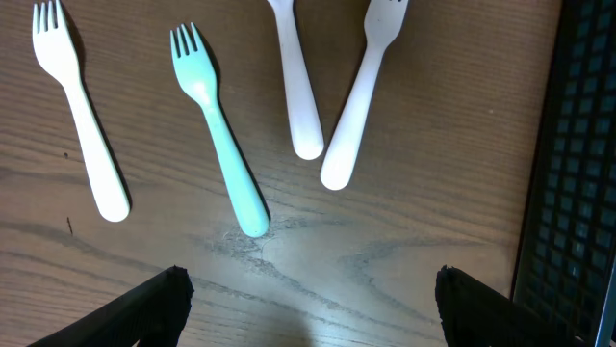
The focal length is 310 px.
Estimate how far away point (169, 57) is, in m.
0.221
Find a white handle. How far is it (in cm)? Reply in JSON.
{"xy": [341, 157], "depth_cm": 22.7}
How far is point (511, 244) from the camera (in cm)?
24.4
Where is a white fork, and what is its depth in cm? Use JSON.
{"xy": [54, 49], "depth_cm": 21.1}
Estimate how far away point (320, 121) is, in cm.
22.8
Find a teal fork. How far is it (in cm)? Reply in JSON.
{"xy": [195, 73], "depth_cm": 21.2}
